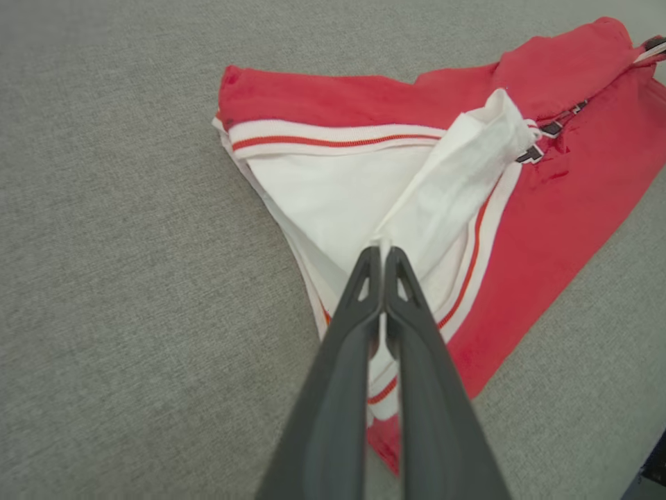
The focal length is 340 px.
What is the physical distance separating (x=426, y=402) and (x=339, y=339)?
0.021 metres

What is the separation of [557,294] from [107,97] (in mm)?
279

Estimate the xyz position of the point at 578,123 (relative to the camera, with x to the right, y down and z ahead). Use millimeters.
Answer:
(191, -99, 238)

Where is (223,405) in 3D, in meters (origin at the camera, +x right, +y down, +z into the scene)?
(-0.044, 0.063, 0.144)

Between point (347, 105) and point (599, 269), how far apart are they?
191 mm

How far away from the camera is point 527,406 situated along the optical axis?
16.6 centimetres

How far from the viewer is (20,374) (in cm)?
13.9

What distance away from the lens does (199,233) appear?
0.169m

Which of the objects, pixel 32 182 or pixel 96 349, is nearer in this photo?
pixel 96 349

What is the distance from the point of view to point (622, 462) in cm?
17.1

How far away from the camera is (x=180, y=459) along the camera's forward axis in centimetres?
13.6

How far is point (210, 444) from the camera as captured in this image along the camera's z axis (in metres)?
0.139

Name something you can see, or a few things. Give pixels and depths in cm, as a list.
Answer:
- garment (574, 194): 21.2 cm

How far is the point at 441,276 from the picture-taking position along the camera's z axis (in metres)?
0.167

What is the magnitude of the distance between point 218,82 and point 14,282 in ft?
0.474

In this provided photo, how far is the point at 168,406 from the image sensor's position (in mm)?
141

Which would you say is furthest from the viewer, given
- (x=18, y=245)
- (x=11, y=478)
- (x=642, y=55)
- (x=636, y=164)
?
(x=642, y=55)

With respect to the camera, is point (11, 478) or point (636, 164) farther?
point (636, 164)
